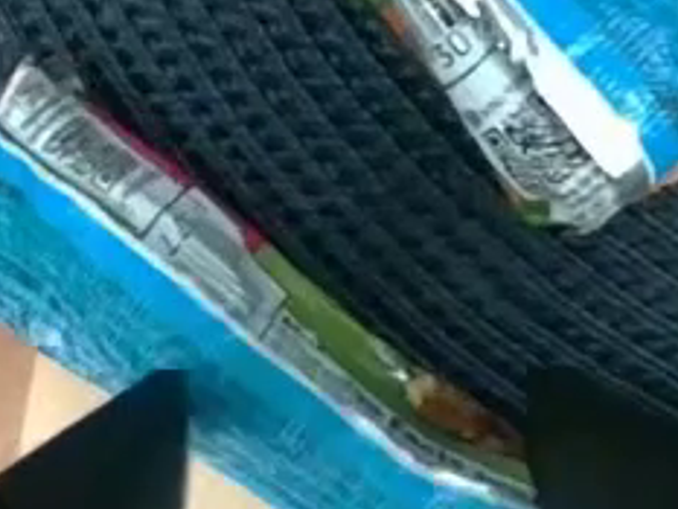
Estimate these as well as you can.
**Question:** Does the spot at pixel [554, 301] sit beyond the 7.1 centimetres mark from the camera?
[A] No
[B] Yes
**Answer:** B

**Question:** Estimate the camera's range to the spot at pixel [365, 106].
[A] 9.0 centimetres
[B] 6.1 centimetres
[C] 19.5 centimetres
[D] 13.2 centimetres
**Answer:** D

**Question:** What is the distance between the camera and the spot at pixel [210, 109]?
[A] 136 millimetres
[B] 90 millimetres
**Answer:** A

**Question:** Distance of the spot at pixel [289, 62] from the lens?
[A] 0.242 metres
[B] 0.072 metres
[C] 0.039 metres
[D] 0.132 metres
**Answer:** D

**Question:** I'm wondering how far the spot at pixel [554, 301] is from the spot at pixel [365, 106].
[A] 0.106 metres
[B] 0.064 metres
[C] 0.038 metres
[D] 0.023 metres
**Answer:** C

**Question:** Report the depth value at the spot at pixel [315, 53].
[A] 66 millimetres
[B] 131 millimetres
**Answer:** B

